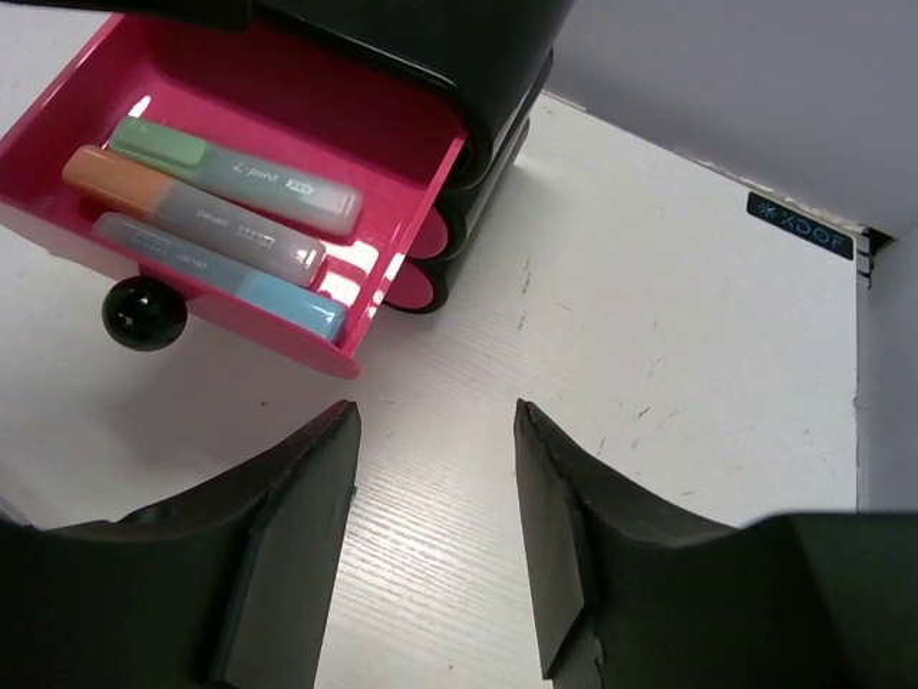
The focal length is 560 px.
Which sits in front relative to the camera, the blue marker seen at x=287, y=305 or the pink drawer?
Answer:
The blue marker is closest.
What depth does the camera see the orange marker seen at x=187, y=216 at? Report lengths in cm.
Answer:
Looks like 24.6 cm.
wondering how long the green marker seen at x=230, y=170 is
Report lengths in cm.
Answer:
Around 11.5 cm long.
